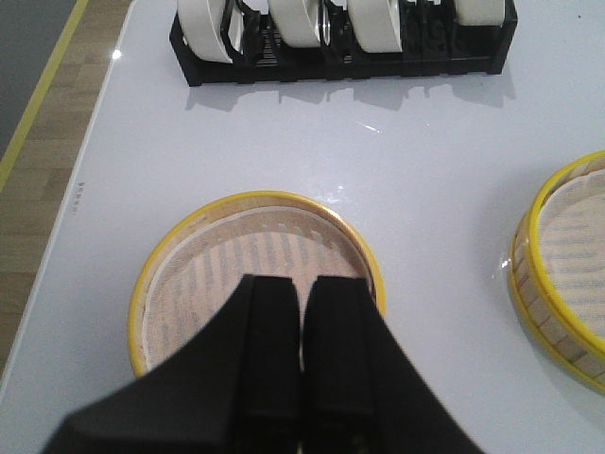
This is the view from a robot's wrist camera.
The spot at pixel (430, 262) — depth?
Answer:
about 46.3 cm
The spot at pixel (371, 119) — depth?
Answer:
about 56.7 cm
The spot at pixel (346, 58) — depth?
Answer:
about 59.9 cm
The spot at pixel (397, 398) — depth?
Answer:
about 7.5 cm
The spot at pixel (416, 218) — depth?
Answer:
about 49.0 cm
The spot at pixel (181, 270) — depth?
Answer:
about 45.6 cm
